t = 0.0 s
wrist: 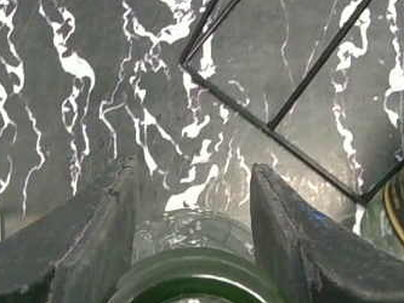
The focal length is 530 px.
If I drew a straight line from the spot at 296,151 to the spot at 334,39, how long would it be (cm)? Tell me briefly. Looks like 8.5 cm.
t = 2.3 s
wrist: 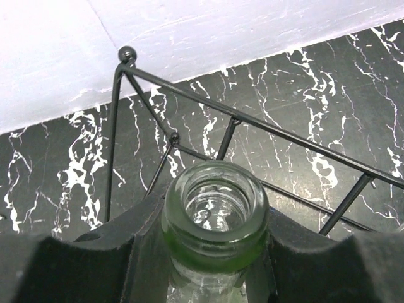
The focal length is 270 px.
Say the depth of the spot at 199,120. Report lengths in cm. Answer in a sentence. Its depth is about 37.8 cm.
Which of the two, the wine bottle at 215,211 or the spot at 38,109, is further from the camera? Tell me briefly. Looks like the spot at 38,109.
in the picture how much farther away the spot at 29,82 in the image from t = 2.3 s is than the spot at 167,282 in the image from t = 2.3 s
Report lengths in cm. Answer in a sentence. The spot at 29,82 in the image from t = 2.3 s sits 21.2 cm further back.
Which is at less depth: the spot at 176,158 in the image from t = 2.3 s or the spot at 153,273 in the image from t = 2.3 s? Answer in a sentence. That would be the spot at 153,273 in the image from t = 2.3 s.
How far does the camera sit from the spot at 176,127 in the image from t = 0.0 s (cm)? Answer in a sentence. That's 39.2 cm.
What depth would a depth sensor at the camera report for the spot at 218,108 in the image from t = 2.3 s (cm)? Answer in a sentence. I'd say 16.7 cm.
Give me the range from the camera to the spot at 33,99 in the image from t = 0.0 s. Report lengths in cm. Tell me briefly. Roughly 39.8 cm.
